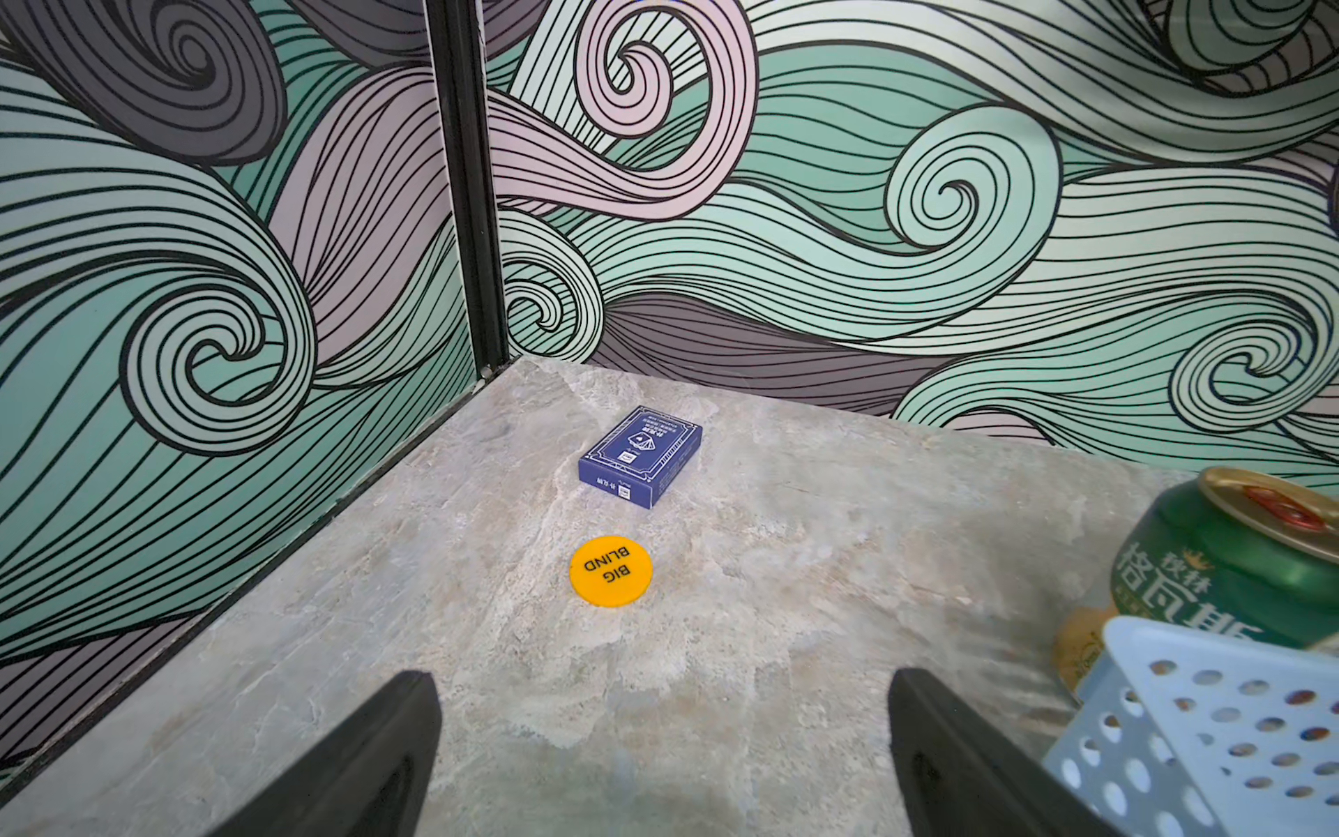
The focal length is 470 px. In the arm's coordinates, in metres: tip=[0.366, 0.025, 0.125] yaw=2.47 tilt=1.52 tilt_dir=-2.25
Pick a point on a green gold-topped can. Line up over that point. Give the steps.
Green gold-topped can: at (1215, 591)
Where the gripper would land: below the picture
Gap right in the picture: about 0.215 m
Gap up in the picture: about 0.066 m
Picture right, in the arm's axes = (cos(yaw), sin(yaw)) = (cos(2.47), sin(2.47)) = (-0.783, 0.622)
Picture up, in the arm's axes = (-sin(yaw), cos(yaw)) = (-0.622, -0.783)
Move = gap right * picture right + gap up * picture up = 0.215 * (-0.783, 0.622) + 0.066 * (-0.622, -0.783) = (-0.209, 0.082) m
Target = tip + move = (0.366, 0.025) + (-0.209, 0.082) = (0.157, 0.107) m
Length of the move = sqrt((-0.209)^2 + 0.082^2) = 0.225 m
Already lined up (within 0.02 m)? 0.225 >= 0.02, so no
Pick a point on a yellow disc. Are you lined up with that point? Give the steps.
Yellow disc: at (611, 565)
Where the gripper would land: below the picture
Gap right in the picture: about -0.022 m
Gap up in the picture: about 0.148 m
Picture right, in the arm's axes = (cos(yaw), sin(yaw)) = (cos(2.47), sin(2.47)) = (-0.783, 0.622)
Picture up, in the arm's axes = (-sin(yaw), cos(yaw)) = (-0.622, -0.783)
Move = gap right * picture right + gap up * picture up = -0.022 * (-0.783, 0.622) + 0.148 * (-0.622, -0.783) = (-0.075, -0.130) m
Target = tip + move = (0.366, 0.025) + (-0.075, -0.130) = (0.291, -0.105) m
Length of the move = sqrt((-0.075)^2 + (-0.130)^2) = 0.150 m
Lined up (within 0.02 m)? 0.150 >= 0.02, so no
